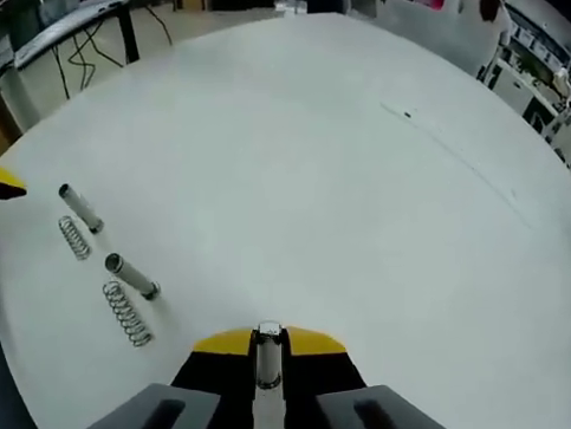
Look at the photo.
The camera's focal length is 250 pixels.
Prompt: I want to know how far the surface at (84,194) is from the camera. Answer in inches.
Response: about 8.1 inches

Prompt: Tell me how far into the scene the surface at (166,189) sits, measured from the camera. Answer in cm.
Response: about 21.7 centimetres

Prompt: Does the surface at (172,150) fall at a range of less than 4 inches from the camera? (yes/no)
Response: no

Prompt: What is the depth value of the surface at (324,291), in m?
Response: about 0.179 metres

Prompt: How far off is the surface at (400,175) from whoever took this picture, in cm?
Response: about 25.9 centimetres

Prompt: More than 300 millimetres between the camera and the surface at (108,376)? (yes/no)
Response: no

